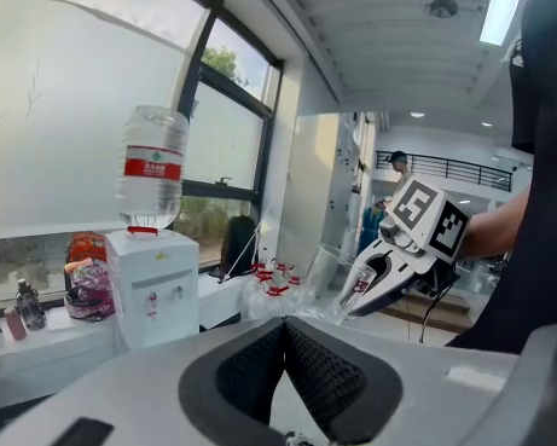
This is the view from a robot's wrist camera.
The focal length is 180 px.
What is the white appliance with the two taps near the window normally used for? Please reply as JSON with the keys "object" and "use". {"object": "water dispenser", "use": "dispensing drinking water"}
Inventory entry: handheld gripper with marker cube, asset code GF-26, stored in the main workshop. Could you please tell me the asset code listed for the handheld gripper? GF-26
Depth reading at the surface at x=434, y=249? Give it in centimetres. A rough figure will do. 16 cm
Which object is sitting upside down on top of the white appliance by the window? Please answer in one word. Bottle
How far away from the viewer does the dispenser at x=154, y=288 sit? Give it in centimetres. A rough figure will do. 57 cm
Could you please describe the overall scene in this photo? This is a bright indoor space with tall windows on the left and a balcony with a dark railing in the background. A white water dispenser stands near the windows, and dark gripper jaws are in the foreground above a pale surface. On the right, a person's arm is next to a white device with black-and-white square markers, close to some clear plastic items.
